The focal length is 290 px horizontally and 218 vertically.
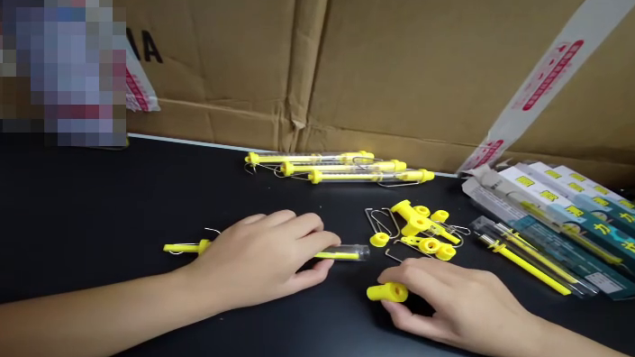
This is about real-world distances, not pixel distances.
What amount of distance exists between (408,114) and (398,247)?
0.211m

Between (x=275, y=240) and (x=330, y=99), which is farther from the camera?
(x=330, y=99)

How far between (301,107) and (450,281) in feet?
0.959

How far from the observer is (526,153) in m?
0.417

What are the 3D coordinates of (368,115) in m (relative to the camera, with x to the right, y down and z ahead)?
(0.061, -0.095, 0.383)

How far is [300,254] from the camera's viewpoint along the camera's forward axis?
216mm

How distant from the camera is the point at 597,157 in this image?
42.3 centimetres

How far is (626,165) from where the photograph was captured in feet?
1.430

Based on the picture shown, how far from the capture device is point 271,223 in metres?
0.228

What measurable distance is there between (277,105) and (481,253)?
322 mm

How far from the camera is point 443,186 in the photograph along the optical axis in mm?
406

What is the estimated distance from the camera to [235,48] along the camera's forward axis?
1.070ft

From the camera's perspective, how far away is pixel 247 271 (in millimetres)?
198

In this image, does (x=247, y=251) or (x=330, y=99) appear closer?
(x=247, y=251)

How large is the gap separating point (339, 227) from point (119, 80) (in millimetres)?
327

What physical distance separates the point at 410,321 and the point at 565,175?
0.325 metres

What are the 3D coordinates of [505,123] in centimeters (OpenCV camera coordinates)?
(22.7, -8.3, 38.6)

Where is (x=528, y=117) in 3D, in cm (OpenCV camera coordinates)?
(24.9, -9.0, 37.9)

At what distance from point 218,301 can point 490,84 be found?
389mm

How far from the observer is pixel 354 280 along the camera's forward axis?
0.242 metres
